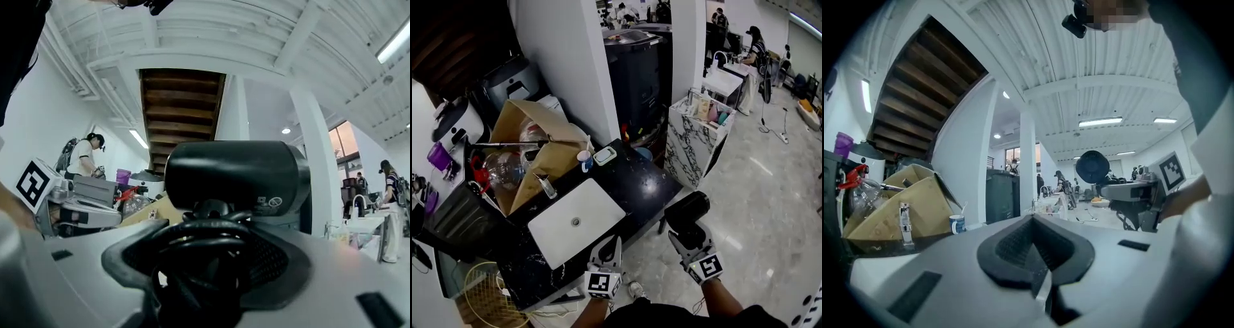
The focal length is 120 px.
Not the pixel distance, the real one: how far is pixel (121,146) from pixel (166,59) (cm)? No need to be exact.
292 cm
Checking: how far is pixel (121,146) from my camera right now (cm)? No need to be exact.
318 cm
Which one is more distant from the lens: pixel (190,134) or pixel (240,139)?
pixel (190,134)
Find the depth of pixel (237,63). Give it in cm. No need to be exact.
120 cm
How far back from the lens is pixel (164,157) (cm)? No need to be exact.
265 cm
